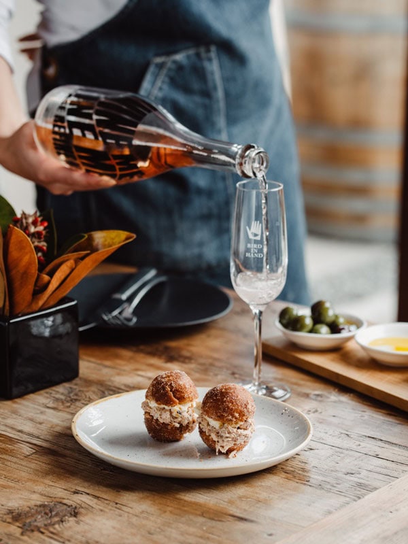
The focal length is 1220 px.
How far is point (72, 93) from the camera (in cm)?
139.4
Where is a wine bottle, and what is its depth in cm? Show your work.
Pixel: (130, 138)
Opposite edges: (36, 117), (266, 166)
Apparent span = √((266 - 36)² + (166 - 117)²) = 235 px
Real span ≈ 26.5 cm
Depth = focal length · real span / apparent span = 1220 · 26.5 / 235 = 137.6 cm
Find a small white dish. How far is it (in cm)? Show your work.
Pixel: (185, 455)
Opposite edges: (73, 434), (306, 443)
Apparent span = √((306 - 73)² + (443 - 434)²) = 233 px
Real span ≈ 21.7 cm
Depth = focal length · real span / apparent span = 1220 · 21.7 / 233 = 113.6 cm
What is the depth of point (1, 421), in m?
1.21
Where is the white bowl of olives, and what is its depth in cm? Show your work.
Pixel: (318, 326)
Opposite edges: (275, 323), (363, 328)
Apparent span = √((363 - 275)² + (328 - 323)²) = 88 px
Real span ≈ 10.0 cm
Depth = focal length · real span / apparent span = 1220 · 10.0 / 88 = 138.6 cm
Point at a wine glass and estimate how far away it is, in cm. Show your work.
Pixel: (259, 260)
Opposite edges: (257, 179), (265, 395)
Apparent span = √((265 - 257)² + (395 - 179)²) = 216 px
Real span ≈ 21.8 cm
Depth = focal length · real span / apparent span = 1220 · 21.8 / 216 = 123.1 cm
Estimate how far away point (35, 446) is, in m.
1.16
